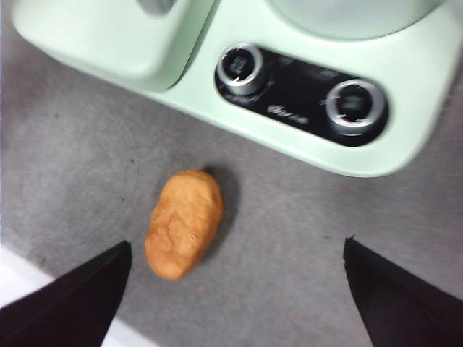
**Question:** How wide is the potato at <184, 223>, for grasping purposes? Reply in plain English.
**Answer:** The width across the potato at <184, 223> works out to 5.6 centimeters.

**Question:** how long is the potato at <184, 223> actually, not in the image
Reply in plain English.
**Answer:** At full length, the potato at <184, 223> measures close to 9.3 centimeters.

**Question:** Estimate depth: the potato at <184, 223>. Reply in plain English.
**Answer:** From where the picture was taken, the potato at <184, 223> is about 26.4 centimeters away.

